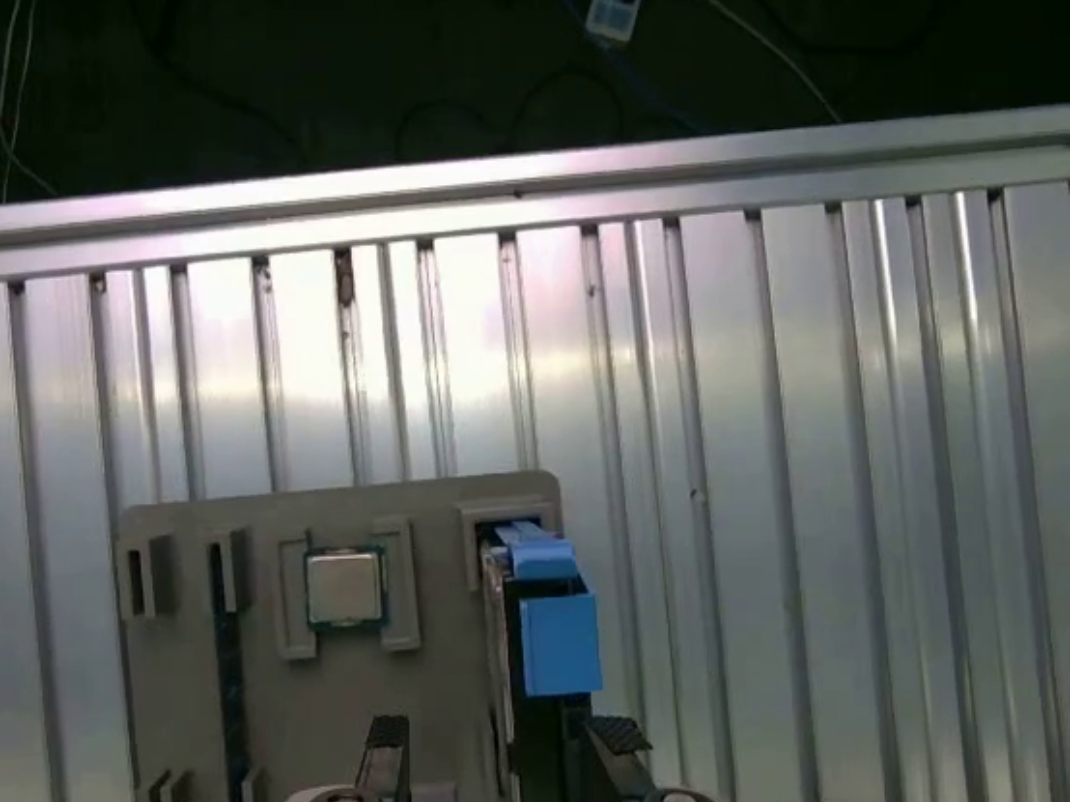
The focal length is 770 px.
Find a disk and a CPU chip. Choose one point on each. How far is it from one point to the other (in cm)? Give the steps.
Disk: at (547, 627), depth ≈ 20.6 cm
CPU chip: at (346, 588), depth ≈ 34.5 cm
Offset across the image ≈ 7.4 cm
Depth offset = 34.5 - 20.6 = 13.9 cm
Distance = √(offset across the image² + depth offset²) = √(7.4² + 13.9²) = 15.7 cm
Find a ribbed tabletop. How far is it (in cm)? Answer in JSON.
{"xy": [800, 464], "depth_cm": 36.8}
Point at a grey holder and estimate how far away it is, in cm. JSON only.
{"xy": [184, 677], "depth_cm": 35.8}
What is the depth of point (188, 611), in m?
0.357
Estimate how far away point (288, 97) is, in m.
1.218
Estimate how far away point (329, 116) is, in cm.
121.7
